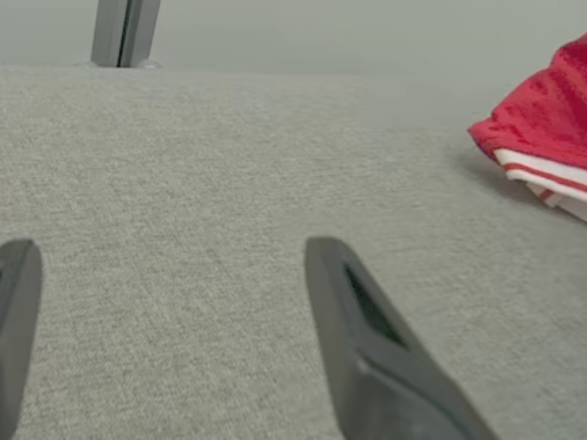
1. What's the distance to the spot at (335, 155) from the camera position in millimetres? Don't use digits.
three hundred eighteen millimetres
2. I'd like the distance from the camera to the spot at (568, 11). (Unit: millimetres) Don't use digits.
nine hundred thirty-two millimetres
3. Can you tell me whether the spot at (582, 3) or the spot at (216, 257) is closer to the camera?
the spot at (216, 257)
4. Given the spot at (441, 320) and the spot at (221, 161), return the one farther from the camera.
the spot at (221, 161)
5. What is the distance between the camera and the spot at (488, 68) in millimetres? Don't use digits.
nine hundred twenty millimetres
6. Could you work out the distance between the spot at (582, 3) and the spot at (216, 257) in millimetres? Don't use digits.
eight hundred seventy millimetres
